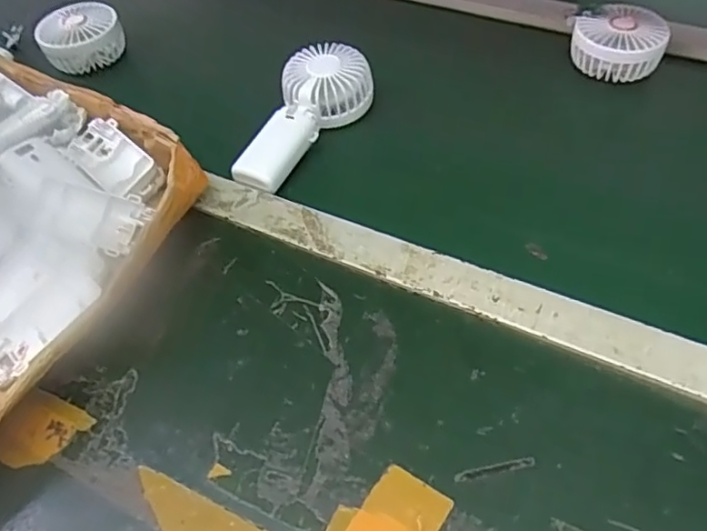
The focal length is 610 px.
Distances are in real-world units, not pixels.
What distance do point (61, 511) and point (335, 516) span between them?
0.554 feet

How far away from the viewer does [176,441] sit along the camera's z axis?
40.0 centimetres

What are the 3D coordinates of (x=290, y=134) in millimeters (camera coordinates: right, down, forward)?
(-57, -119, 550)

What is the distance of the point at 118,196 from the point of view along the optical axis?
1.605 ft

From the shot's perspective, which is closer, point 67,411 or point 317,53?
point 67,411

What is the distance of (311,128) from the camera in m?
0.558

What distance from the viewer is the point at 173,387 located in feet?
1.388

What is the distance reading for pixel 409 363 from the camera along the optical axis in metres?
0.425

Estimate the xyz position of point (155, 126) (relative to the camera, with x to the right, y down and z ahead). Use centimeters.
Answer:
(-16.1, -11.3, 49.3)

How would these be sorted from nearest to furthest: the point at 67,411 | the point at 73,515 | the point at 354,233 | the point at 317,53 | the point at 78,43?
the point at 73,515, the point at 67,411, the point at 354,233, the point at 317,53, the point at 78,43

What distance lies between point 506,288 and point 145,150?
320 millimetres

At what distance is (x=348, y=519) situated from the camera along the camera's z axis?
0.361 metres

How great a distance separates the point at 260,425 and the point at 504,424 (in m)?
0.160

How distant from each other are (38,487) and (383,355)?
238 mm

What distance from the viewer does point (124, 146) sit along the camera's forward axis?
0.519m

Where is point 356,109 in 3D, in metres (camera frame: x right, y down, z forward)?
(0.003, -0.148, 0.577)

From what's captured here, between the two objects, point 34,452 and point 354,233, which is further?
point 354,233

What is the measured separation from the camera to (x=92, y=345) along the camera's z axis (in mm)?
430

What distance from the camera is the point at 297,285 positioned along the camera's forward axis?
473mm

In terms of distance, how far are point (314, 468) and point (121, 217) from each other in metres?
0.251

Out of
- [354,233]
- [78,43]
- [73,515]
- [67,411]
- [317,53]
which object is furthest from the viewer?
[78,43]

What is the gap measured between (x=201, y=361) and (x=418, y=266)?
0.176 meters

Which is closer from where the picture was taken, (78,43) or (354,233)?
(354,233)
